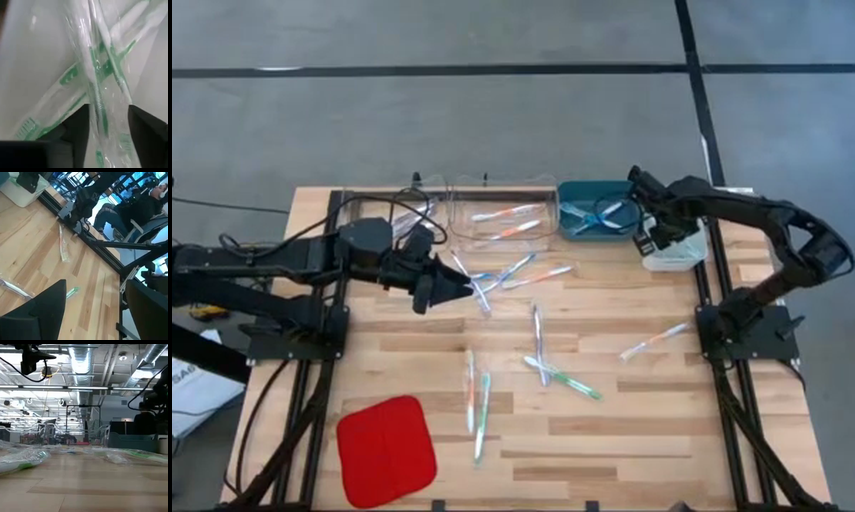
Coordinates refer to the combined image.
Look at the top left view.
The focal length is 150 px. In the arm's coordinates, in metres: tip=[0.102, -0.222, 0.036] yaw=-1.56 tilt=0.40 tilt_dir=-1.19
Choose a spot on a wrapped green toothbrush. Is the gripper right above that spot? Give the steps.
Wrapped green toothbrush: at (97, 93)
Where the gripper would land: (96, 99)
Offset right in the picture ≈ 0.001 m
Offset up in the picture ≈ 0.005 m
Picture right, in the arm's axes = (cos(yaw), sin(yaw)) = (cos(-1.56), sin(-1.56)) = (0.011, -1.000)
Picture up, in the arm's axes = (-sin(yaw), cos(yaw)) = (1.000, 0.011)
Move = offset right · picture right + offset up · picture up = 0.001 · (0.011, -1.000) + 0.005 · (1.000, 0.011) = (0.005, -0.001) m
New position = tip + move = (0.102, -0.222) + (0.005, -0.001) = (0.107, -0.223) m
Distance to move = √(0.005² + (-0.001)²) = 0.005 m
Lined up (within 0.02 m)? 0.005 < 0.02, so yes
